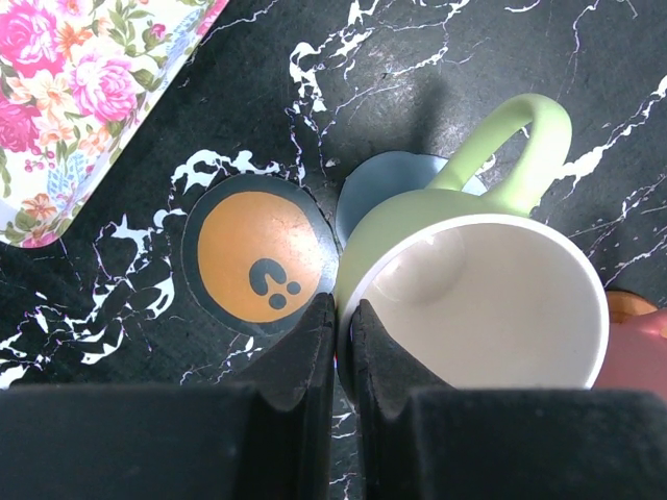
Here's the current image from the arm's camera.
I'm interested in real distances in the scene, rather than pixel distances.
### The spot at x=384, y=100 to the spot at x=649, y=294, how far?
About 7.6 in

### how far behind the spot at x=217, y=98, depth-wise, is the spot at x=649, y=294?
About 1.7 in

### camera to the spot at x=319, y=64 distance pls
About 8.2 in

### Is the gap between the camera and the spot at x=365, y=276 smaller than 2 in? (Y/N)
N

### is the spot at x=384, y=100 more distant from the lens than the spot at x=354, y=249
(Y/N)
Y

